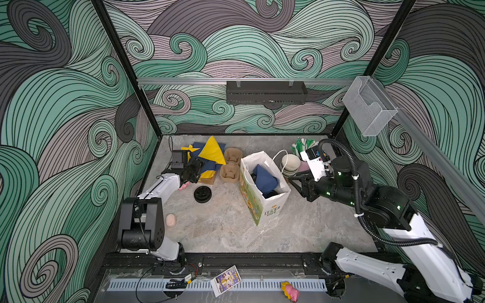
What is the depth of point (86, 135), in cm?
68.0
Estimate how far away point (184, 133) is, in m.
1.294
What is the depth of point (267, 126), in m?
1.234
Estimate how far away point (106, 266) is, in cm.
75.8
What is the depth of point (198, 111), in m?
1.149
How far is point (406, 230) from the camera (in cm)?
35.6
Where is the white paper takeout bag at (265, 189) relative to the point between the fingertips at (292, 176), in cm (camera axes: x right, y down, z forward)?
-6.6, 7.7, 15.5
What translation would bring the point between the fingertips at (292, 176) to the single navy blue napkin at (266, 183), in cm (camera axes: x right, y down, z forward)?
-6.2, 5.3, 16.9
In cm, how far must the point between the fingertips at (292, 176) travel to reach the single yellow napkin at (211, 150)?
57.0
